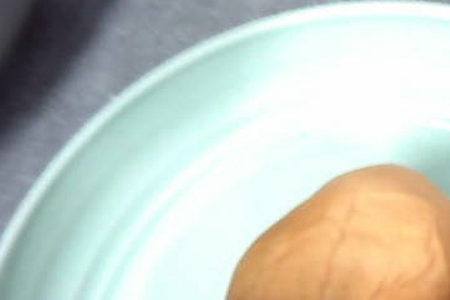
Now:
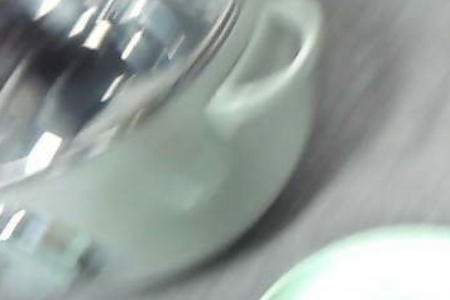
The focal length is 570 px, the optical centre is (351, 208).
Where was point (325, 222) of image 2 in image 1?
[140, 43]
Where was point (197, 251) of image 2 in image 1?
out of view
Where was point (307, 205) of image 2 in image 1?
[101, 19]
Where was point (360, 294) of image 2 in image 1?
[225, 166]
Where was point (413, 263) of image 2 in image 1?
[313, 83]
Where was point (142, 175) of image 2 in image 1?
out of view
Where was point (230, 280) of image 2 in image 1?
out of view
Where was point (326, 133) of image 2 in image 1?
out of view
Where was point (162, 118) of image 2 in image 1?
out of view
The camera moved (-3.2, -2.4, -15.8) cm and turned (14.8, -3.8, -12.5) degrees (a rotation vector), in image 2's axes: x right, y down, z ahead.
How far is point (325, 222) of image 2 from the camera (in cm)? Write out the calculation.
Same point in image 1: (140, 43)
Lens distortion: small
With the camera's turn undone = (140, 43) rotated by (-14.8, 3.8, 12.5) degrees = (213, 161)
Shift in x = 213 - 325 = -112 px
Pixels from centre = 213 - 351 = -138 px
Depth = (focal length · move right - pixels from centre · move ahead) / shift = (570 · (-3.2) - (-138) · (-15.8)) / (-112) = (-1824 - 2180.4) / (-112) = -4004.4 / (-112) = 35.8 cm
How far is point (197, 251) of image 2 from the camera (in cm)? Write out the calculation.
Same point in image 1: out of view, so can't triangulate
Depth by eye ≈ 32.1 cm
